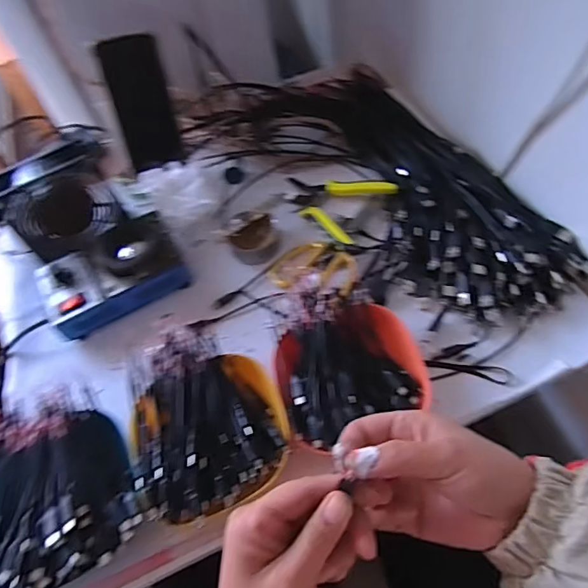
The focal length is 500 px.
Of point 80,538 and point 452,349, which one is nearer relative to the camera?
point 80,538

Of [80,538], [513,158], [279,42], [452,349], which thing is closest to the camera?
[80,538]

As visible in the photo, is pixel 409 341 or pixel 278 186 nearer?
pixel 409 341

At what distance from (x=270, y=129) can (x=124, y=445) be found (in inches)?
16.97

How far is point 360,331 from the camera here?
0.486 m

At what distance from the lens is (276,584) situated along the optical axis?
277 millimetres

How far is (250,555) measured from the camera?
11.25 inches

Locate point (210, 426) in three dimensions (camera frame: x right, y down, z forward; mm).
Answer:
(-72, 117, 453)

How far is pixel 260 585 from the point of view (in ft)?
0.913

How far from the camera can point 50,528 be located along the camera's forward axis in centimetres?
42.0

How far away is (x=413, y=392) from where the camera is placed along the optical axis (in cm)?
46.5

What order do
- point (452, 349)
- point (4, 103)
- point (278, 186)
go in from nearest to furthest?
point (452, 349) → point (278, 186) → point (4, 103)

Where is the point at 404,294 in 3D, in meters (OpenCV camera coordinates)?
(0.122, 0.000, 0.539)

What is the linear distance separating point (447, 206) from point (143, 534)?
0.446 meters

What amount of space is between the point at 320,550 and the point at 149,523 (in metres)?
0.200

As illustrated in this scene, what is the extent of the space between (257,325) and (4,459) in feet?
0.837

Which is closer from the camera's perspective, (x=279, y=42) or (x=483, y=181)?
(x=483, y=181)

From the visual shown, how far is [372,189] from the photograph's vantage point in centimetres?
60.2

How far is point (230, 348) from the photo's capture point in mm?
520

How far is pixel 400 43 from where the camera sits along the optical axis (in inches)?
27.35

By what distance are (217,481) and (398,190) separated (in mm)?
376

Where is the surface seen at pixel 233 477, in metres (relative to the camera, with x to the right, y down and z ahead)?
(-0.049, 0.155, 0.433)

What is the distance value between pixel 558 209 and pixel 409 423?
13.07 inches
